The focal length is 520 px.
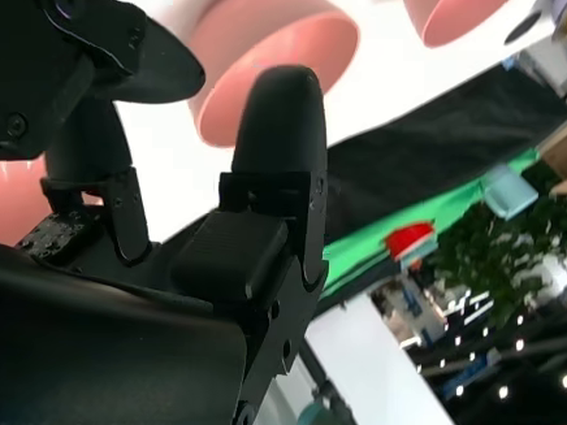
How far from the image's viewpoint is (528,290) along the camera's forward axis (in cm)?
397.4

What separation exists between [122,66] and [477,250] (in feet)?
13.793

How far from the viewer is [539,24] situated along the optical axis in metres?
0.723

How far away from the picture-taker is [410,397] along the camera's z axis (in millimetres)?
1949

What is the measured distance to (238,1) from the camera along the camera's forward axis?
0.295 m

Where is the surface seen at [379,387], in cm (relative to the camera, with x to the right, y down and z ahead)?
(35.3, 65.1, 194.0)

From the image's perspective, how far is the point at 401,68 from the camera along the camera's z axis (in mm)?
575

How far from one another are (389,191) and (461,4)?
19.70 inches

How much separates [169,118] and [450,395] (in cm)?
614.8

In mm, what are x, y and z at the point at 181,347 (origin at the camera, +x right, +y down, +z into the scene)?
(-16, 21, 79)

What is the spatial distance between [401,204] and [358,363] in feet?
3.982

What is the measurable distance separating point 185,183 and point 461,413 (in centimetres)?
603.3

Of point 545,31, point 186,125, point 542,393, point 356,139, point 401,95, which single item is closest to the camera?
point 186,125

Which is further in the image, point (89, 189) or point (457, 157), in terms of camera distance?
point (457, 157)

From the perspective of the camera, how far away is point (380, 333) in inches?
79.44

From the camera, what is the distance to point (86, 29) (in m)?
0.082

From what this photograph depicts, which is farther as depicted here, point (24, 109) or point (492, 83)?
point (492, 83)

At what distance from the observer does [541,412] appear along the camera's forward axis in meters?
5.140

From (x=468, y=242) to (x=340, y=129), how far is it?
366.3 cm

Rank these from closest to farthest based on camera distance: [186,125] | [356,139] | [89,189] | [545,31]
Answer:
1. [89,189]
2. [186,125]
3. [545,31]
4. [356,139]

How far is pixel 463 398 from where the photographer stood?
5745 millimetres

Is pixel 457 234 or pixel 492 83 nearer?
pixel 492 83

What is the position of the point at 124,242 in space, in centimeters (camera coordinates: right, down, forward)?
(-4.0, 0.7, 12.7)
